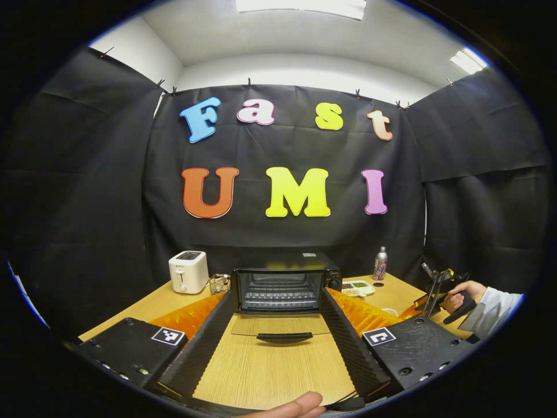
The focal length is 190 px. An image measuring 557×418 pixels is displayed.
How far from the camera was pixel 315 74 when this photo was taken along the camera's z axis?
3.594ft

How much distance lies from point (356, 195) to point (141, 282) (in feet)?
4.22

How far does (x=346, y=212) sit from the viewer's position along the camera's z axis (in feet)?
3.05

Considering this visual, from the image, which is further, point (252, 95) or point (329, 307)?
point (252, 95)

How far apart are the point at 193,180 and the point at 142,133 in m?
0.46

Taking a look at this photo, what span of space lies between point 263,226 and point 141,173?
29.07 inches

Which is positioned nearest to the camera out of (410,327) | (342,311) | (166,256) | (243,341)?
(410,327)

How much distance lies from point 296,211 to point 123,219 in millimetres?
878

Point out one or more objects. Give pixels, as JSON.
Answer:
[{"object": "bench", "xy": [270, 371]}]

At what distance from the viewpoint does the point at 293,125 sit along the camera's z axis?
982mm

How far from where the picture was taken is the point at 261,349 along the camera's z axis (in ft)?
1.05

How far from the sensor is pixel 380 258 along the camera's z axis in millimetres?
709

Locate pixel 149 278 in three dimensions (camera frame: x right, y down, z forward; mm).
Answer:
(-718, 433, 783)

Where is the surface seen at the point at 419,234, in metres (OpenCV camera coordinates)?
(0.862, 0.174, 0.884)

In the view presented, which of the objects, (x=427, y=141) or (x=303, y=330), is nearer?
(x=303, y=330)

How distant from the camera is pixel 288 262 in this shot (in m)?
0.57

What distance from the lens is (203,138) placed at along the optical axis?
3.025ft

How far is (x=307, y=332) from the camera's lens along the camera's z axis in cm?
34.3
